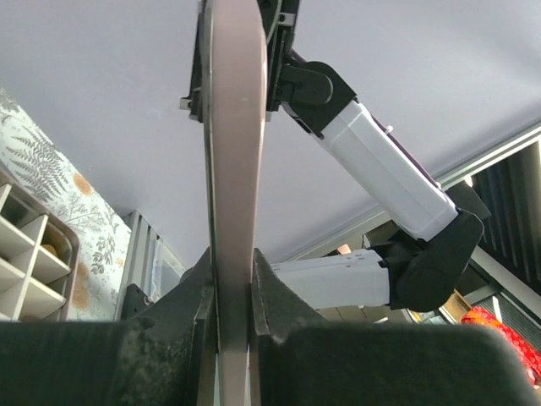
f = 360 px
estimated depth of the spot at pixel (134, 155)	66.2cm.
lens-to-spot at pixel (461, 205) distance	58.3cm.
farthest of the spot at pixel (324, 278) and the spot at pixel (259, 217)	The spot at pixel (259, 217).
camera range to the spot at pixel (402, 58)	71.8cm.
